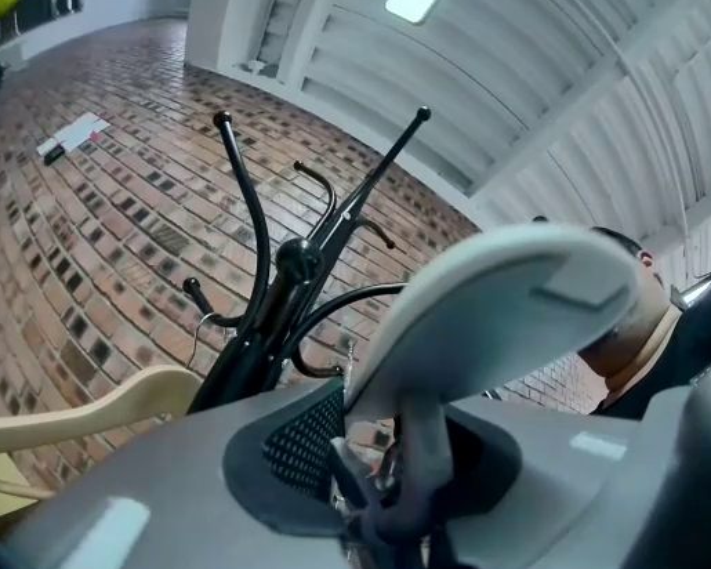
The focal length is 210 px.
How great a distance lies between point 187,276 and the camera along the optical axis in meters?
0.408

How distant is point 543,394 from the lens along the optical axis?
0.749 m

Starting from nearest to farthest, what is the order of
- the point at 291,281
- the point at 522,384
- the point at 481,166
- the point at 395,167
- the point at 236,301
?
the point at 291,281 → the point at 236,301 → the point at 522,384 → the point at 395,167 → the point at 481,166

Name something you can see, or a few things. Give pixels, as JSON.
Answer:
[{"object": "cream hanger", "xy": [53, 416]}]

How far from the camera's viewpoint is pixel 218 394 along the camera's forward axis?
5.51 inches

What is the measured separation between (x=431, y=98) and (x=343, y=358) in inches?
60.11

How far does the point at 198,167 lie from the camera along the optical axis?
525 mm

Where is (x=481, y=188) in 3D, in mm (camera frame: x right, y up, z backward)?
(845, 651, -1188)

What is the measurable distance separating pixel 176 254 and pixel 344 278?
433mm

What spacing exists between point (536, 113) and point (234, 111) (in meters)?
1.683

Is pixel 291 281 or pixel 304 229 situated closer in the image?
pixel 291 281

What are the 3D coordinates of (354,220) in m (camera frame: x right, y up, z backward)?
(-0.002, 0.089, -0.280)

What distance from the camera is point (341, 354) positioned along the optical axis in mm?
484

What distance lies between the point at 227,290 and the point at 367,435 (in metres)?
0.459

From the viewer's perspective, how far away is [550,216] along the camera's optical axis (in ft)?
3.990

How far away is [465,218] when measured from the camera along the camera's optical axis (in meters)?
1.083

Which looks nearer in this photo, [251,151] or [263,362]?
[263,362]

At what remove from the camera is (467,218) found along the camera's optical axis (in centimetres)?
109.2
